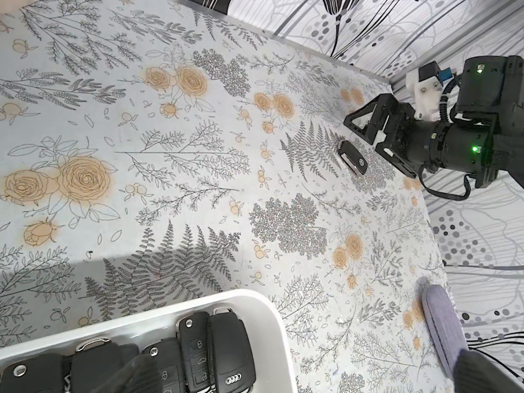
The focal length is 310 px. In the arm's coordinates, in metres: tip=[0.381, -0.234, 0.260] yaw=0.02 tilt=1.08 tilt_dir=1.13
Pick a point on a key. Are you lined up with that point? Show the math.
Key: pixel (30, 386)
Spot straight below the gripper: (118, 354)
Gap right in the image: about -0.056 m
Gap up in the image: about -0.017 m
Image right, in the arm's axes = (cos(yaw), sin(yaw)) = (cos(0.02), sin(0.02)) = (1.000, 0.020)
Image up, in the arm's axes = (-sin(yaw), cos(yaw)) = (-0.020, 1.000)
Move = gap right * image right + gap up * image up = -0.056 * (1.000, 0.020) + (-0.017) * (-0.020, 1.000) = (-0.056, -0.018) m
New position = tip + move = (0.381, -0.234) + (-0.056, -0.018) = (0.325, -0.252) m
Length of the move = sqrt((-0.056)^2 + (-0.018)^2) = 0.059 m
Lined up (within 0.02 m)? 0.059 >= 0.02, so no
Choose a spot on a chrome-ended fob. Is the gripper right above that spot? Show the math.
Chrome-ended fob: pixel (231, 359)
Spot straight below the gripper: (118, 354)
Gap right in the image: about 0.089 m
Gap up in the image: about -0.005 m
Image right, in the arm's axes = (cos(yaw), sin(yaw)) = (cos(0.02), sin(0.02)) = (1.000, 0.020)
Image up, in the arm's axes = (-sin(yaw), cos(yaw)) = (-0.020, 1.000)
Move = gap right * image right + gap up * image up = 0.089 * (1.000, 0.020) + (-0.005) * (-0.020, 1.000) = (0.089, -0.003) m
New position = tip + move = (0.381, -0.234) + (0.089, -0.003) = (0.470, -0.237) m
Length of the move = sqrt(0.089^2 + (-0.003)^2) = 0.089 m
Lined up (within 0.02 m)? 0.089 >= 0.02, so no
